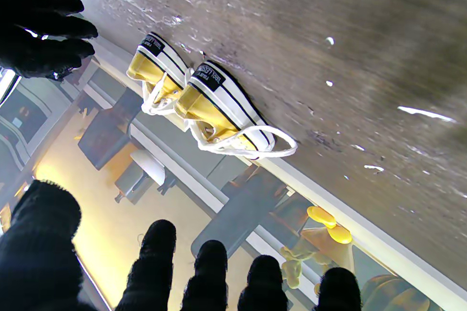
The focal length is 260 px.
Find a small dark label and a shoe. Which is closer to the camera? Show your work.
Small dark label: pixel (207, 75), depth ≈ 28.0 cm
Shoe: pixel (231, 129), depth ≈ 31.3 cm
Depths: 28.0 < 31.3
Answer: small dark label
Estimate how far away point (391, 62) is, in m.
0.112
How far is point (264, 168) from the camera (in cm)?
56.3
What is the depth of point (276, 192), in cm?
54.0
